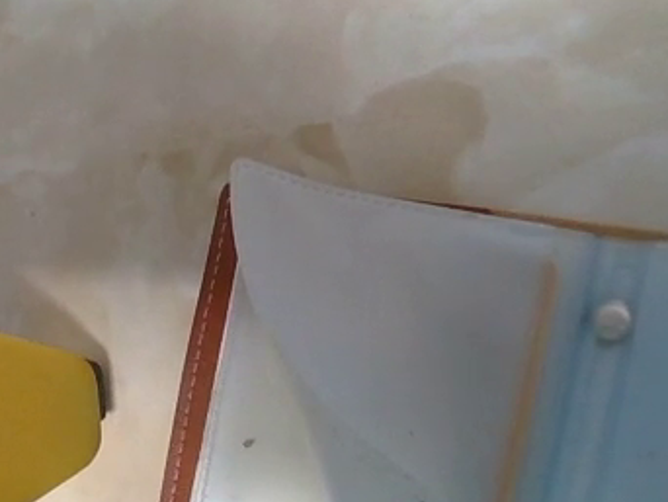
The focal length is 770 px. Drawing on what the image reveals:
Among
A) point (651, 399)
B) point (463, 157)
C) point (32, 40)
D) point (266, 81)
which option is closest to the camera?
point (651, 399)

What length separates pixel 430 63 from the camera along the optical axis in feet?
0.49

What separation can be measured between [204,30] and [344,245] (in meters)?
0.06

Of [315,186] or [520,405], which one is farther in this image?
[315,186]

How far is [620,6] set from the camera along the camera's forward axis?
0.437 feet

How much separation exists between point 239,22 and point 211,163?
0.03 m

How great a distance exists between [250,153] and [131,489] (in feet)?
0.27

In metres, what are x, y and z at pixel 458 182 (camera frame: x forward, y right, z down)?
(0.143, 0.022, -0.012)

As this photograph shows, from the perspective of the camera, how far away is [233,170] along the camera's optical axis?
167 millimetres

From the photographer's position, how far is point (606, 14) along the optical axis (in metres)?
0.13

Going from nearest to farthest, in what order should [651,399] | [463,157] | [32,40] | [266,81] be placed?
[651,399] < [463,157] < [266,81] < [32,40]

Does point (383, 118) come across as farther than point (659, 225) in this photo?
Yes

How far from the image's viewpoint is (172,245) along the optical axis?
0.570 feet

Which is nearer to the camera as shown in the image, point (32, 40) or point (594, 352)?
point (594, 352)

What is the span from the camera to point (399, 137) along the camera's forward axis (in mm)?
150

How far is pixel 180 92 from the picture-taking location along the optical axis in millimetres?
177

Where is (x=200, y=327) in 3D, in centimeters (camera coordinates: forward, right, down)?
(16.7, -3.0, 1.7)

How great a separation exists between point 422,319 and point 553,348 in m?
0.02

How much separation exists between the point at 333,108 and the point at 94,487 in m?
0.10

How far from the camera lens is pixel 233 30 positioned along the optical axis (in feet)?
0.56

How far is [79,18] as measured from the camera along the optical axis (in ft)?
0.64

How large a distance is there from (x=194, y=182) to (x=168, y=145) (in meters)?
0.01

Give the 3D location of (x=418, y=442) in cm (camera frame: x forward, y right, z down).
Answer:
(13.7, 1.5, 3.4)
